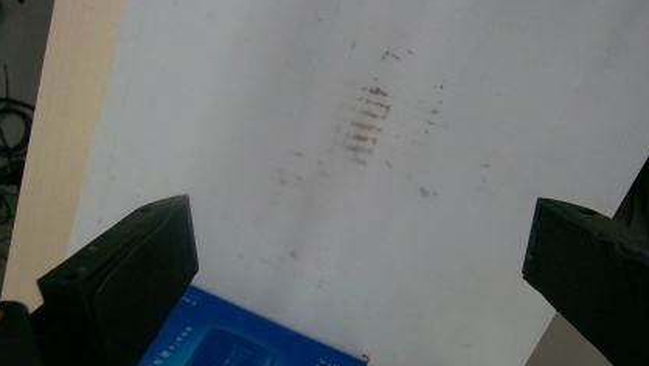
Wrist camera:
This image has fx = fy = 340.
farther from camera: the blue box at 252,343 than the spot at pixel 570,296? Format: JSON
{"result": true}

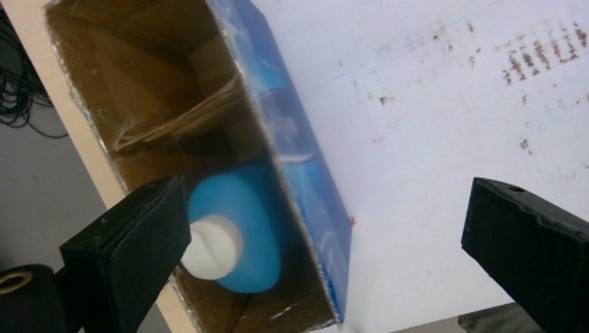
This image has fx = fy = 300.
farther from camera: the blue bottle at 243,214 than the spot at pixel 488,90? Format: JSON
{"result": false}

